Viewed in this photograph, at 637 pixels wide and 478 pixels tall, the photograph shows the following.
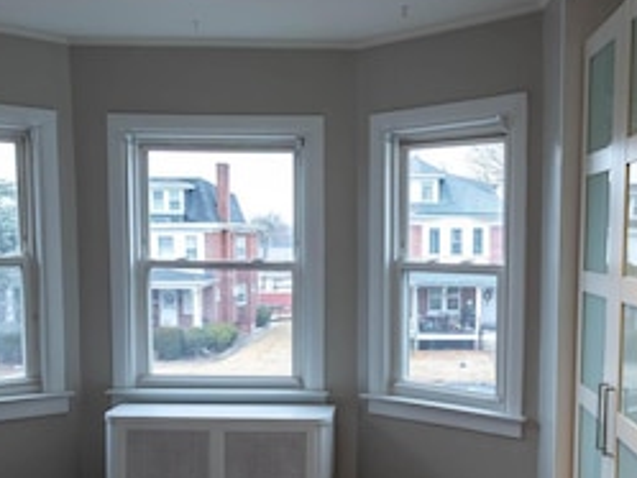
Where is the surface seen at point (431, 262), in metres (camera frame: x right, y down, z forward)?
(0.56, 0.12, 3.65)

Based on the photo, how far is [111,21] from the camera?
3.76 metres

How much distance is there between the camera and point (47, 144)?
3.97m

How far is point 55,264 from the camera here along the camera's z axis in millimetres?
3957

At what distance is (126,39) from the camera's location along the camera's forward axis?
4016mm

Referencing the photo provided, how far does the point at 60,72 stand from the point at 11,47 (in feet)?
0.76

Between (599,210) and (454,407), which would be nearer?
(599,210)

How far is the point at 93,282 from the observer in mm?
4046

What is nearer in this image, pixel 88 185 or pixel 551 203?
pixel 551 203

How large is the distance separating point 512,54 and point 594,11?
1.78 ft

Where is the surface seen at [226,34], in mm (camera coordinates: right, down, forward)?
(-417, -975, 3873)

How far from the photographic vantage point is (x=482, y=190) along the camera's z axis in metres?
3.51

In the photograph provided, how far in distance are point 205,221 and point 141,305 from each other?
547 mm

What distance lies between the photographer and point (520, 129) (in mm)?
3262

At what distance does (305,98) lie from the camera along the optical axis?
12.9ft

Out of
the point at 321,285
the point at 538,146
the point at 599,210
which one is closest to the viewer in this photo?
the point at 599,210

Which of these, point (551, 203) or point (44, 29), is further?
point (44, 29)

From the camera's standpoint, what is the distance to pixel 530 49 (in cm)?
326

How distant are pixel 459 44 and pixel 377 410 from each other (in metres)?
1.80

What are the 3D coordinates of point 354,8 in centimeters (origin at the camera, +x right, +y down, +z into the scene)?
(17, -98, 338)

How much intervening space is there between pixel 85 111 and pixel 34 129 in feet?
0.83

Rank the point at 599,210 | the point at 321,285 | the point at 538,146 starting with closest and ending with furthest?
the point at 599,210, the point at 538,146, the point at 321,285

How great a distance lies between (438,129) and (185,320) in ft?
5.40
